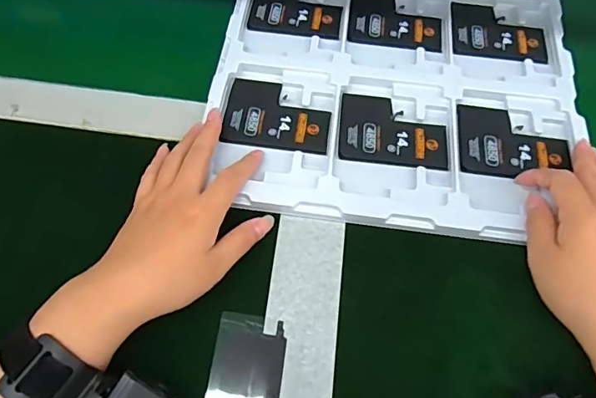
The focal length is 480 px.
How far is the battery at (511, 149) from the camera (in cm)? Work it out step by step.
Edge pixels: (458, 138), (570, 152)
True span: about 9.6 cm
Span in the image = sqrt((570 - 458)^2 + (152 - 138)^2) = 113 px
Distance from the camera = focal length * true span / span in the image = 480 * 9.6 / 113 = 40.8 cm
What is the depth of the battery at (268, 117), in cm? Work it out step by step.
Edge pixels: (224, 110), (330, 124)
True span: about 9.3 cm
Span in the image = sqrt((330 - 224)^2 + (124 - 110)^2) = 107 px
Distance from the camera = focal length * true span / span in the image = 480 * 9.3 / 107 = 41.7 cm
